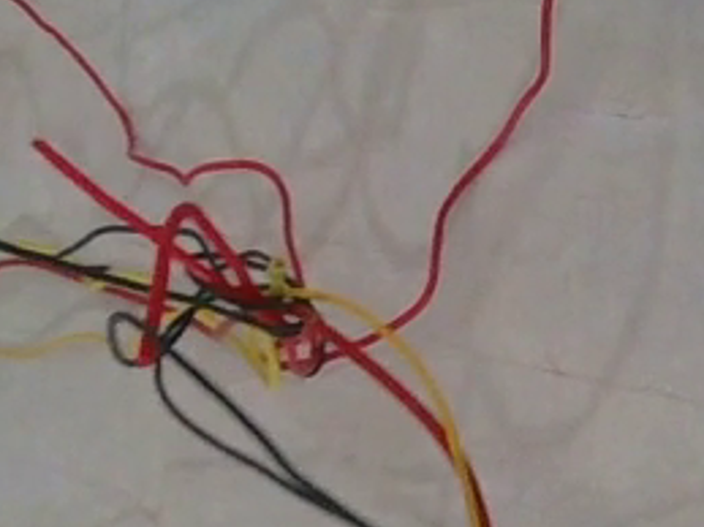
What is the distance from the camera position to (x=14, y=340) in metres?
0.43

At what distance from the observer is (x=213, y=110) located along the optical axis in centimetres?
42.4

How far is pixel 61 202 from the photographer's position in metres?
0.45

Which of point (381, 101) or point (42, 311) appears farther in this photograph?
point (42, 311)

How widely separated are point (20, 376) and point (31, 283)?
0.134ft

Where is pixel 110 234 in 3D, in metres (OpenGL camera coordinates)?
(-0.094, 0.010, -0.427)

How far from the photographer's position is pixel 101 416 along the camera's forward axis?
1.271ft

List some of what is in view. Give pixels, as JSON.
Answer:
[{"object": "cables", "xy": [254, 319]}]

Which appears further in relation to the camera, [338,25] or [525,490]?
[338,25]

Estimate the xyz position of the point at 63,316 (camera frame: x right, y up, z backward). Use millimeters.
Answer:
(-112, -22, -423)

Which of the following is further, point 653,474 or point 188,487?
point 188,487

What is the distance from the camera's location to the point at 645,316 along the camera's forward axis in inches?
11.34

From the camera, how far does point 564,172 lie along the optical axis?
322mm

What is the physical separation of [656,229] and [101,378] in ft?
0.69

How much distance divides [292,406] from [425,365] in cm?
4.9

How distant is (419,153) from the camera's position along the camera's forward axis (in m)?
0.36

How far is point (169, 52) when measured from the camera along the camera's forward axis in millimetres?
453
